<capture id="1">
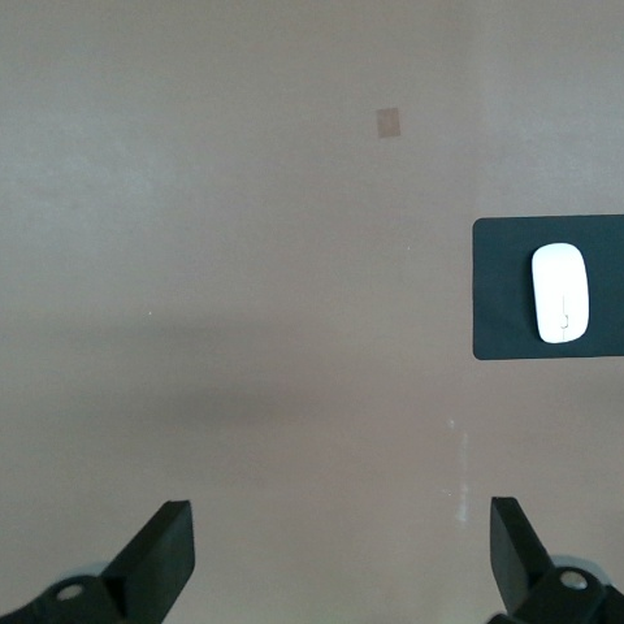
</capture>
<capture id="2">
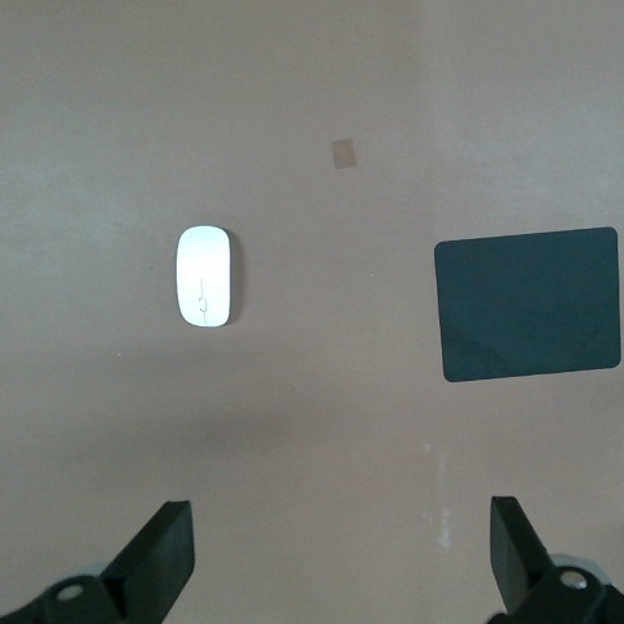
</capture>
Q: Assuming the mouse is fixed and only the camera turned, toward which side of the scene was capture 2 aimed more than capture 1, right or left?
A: right
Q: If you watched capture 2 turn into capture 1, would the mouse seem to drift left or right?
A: right
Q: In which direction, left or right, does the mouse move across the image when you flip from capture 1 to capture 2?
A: left
